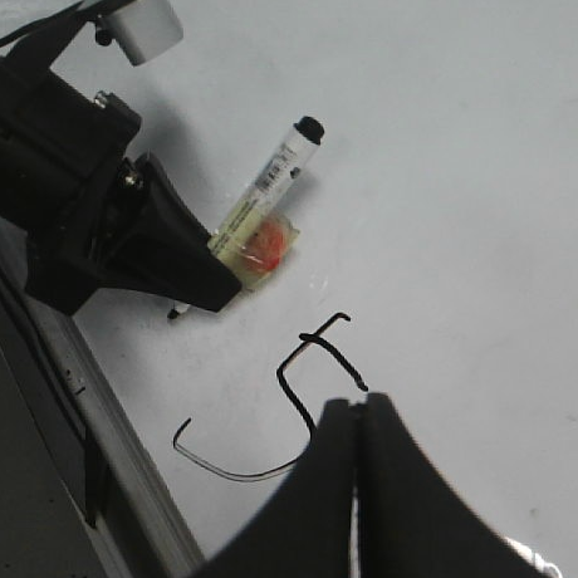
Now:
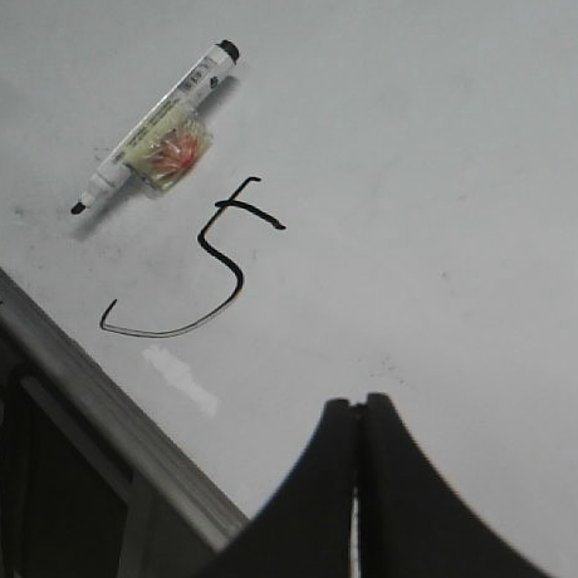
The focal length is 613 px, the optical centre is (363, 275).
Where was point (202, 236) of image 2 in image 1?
[281, 372]
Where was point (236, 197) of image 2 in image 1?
[322, 334]
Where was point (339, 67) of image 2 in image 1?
[460, 193]
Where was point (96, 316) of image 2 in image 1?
[170, 431]
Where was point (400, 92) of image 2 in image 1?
[525, 250]
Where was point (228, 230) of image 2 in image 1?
[308, 372]
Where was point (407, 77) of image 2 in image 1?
[538, 232]
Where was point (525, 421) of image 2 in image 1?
out of view
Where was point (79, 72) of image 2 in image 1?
[179, 118]
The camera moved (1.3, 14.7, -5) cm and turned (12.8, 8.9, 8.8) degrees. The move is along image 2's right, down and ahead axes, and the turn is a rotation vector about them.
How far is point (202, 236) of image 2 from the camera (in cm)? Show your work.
Same point in image 1: (281, 372)
Lens distortion: small
Corrected for the turn = (281, 372) rotated by (-12.8, -8.9, -8.8) degrees = (201, 546)
Disparity in y = 546 - 236 = 310 px
Pixels from centre = 546 - 275 = 271 px
Depth = (focal length * move down - pixels from centre * move ahead) / disparity = (613 * 14.7 - 271 * (-5)) / 310 = (9011.1 - (-1355)) / 310 = 10366.1 / 310 = 33.4 cm
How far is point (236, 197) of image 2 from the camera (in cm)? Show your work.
Same point in image 1: (322, 334)
Lens distortion: small
Corrected for the turn = (322, 334) rotated by (-12.8, -8.9, -8.8) degrees = (241, 494)
Disparity in y = 494 - 197 = 297 px
Pixels from centre = 494 - 275 = 219 px
Depth = (focal length * move down - pixels from centre * move ahead) / disparity = (613 * 14.7 - 219 * (-5)) / 297 = (9011.1 - (-1095)) / 297 = 10106.1 / 297 = 34.0 cm
